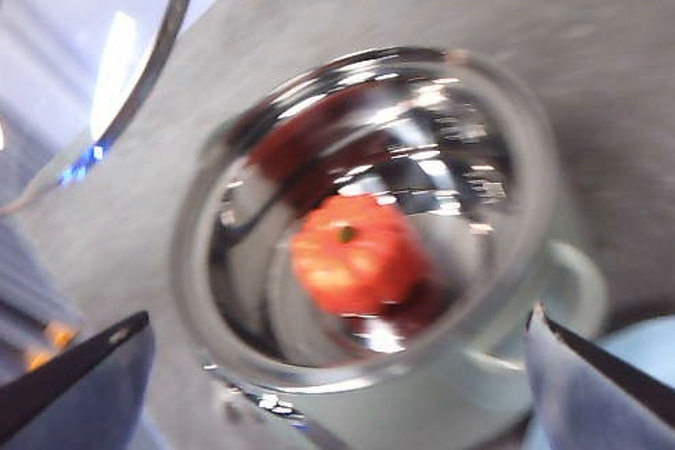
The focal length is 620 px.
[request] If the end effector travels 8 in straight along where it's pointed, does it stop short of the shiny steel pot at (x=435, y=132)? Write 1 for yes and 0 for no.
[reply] 1
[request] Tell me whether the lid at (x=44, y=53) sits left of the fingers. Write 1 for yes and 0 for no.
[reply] 1
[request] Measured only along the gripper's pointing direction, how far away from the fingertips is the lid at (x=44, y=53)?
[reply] 17.5 cm forward.
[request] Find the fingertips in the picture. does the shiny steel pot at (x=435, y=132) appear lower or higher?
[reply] Higher.
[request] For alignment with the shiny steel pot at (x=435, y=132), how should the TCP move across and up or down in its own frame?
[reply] 6.5 cm to the right / 3.3 cm down.
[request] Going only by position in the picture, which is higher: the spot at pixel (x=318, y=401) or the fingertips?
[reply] The fingertips.
